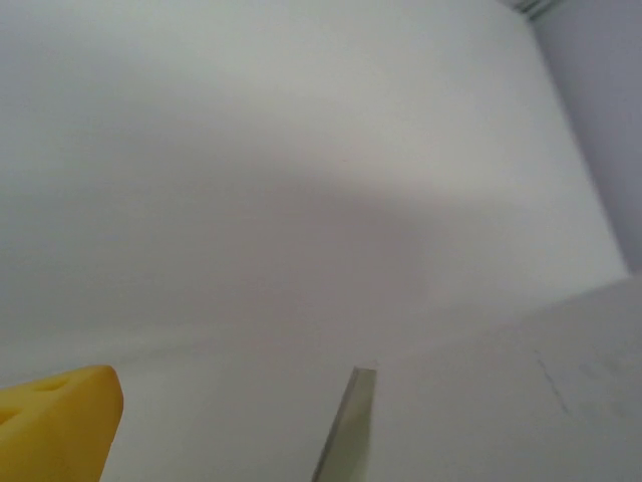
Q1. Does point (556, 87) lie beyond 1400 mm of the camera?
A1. no

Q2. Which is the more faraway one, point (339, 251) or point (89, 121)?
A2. point (339, 251)

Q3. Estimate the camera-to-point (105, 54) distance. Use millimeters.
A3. about 224 mm

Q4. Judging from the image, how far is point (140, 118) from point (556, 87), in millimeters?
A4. about 776 mm

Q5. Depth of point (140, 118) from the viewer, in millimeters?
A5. about 224 mm

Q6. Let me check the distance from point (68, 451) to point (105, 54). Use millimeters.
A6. about 222 mm

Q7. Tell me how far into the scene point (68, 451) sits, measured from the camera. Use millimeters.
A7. about 75 mm

